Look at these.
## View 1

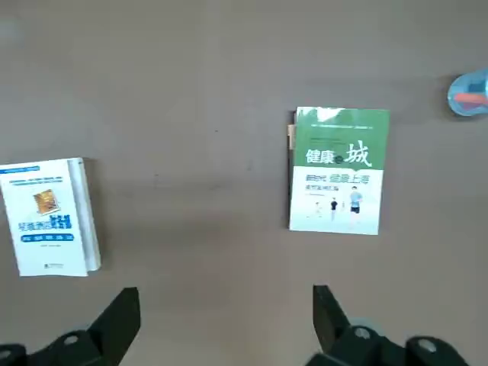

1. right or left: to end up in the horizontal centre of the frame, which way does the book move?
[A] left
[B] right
[A] left
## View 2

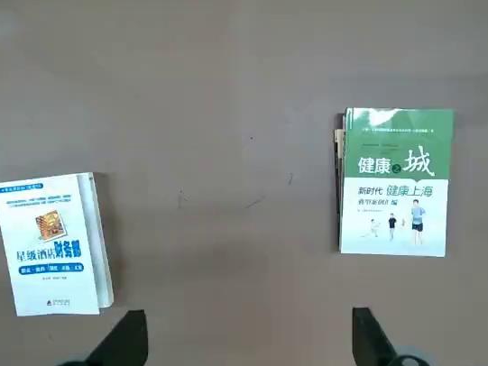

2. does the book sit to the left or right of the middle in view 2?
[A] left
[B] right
[A] left
